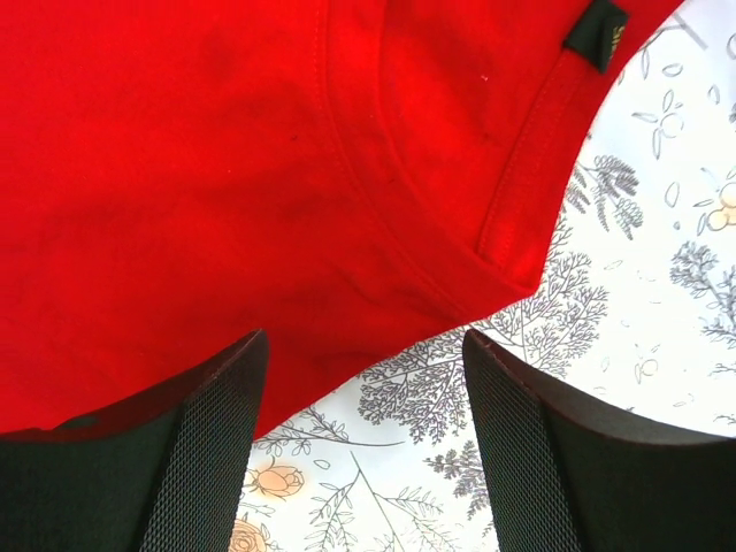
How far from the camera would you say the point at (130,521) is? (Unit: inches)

Depth: 2.6 inches.

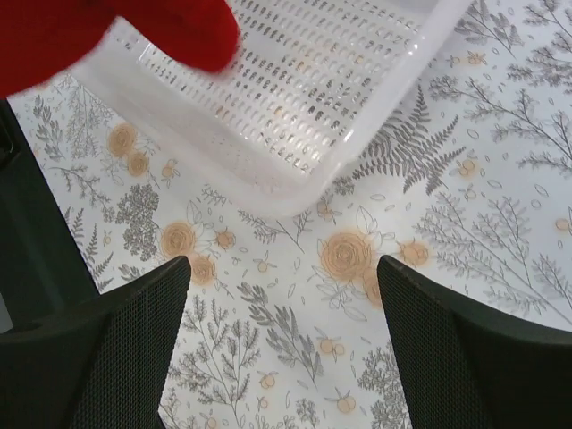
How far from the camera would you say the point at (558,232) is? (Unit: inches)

Depth: 10.1 inches.

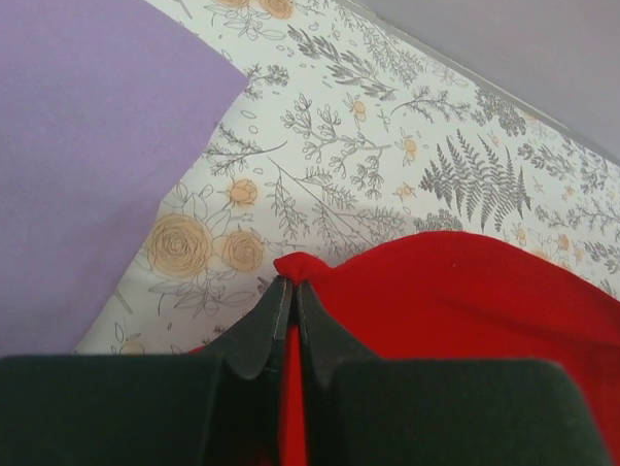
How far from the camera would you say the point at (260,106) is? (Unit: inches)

Depth: 11.4 inches.

